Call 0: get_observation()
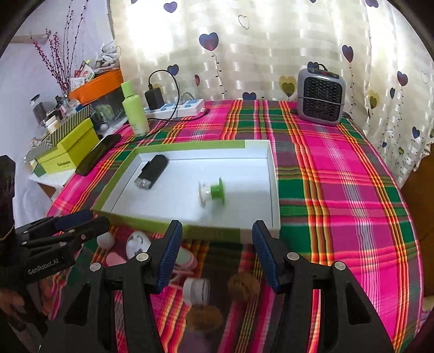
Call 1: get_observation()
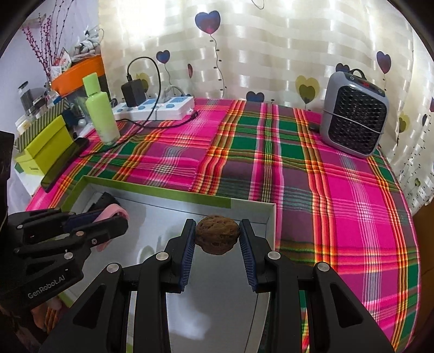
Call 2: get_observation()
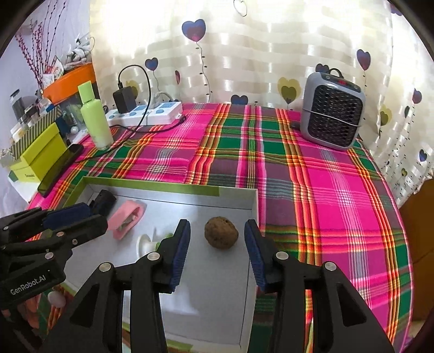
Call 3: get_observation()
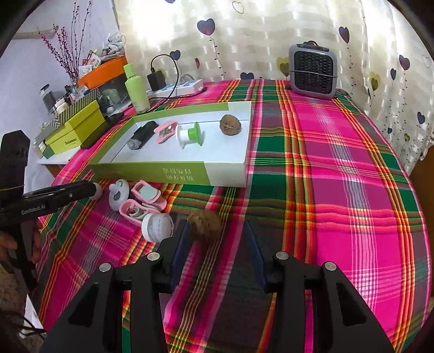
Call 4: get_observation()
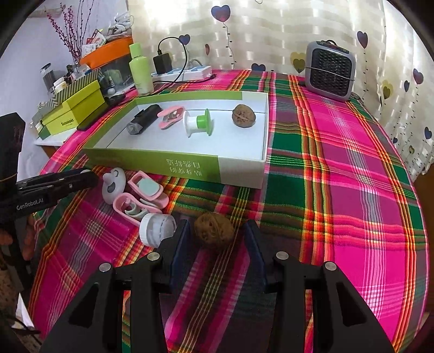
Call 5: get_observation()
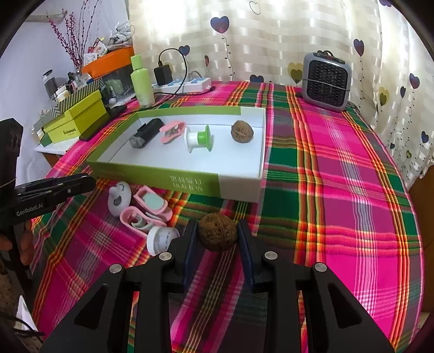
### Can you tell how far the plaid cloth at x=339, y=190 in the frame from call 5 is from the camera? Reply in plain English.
The estimated depth of the plaid cloth at x=339, y=190 in the frame from call 5 from the camera is 15.6 cm.

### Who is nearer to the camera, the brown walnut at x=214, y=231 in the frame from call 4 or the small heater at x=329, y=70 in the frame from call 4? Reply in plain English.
Between the brown walnut at x=214, y=231 in the frame from call 4 and the small heater at x=329, y=70 in the frame from call 4, the one more in the foreground is the brown walnut.

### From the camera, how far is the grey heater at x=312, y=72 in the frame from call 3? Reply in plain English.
Looking through the camera, the grey heater at x=312, y=72 in the frame from call 3 is about 26.5 cm away.

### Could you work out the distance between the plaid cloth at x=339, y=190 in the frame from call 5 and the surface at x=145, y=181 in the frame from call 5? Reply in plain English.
The vector from the plaid cloth at x=339, y=190 in the frame from call 5 to the surface at x=145, y=181 in the frame from call 5 has a length of 22.8 cm.

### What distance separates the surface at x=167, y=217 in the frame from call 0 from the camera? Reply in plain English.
From the lens, the surface at x=167, y=217 in the frame from call 0 is about 20.9 cm away.

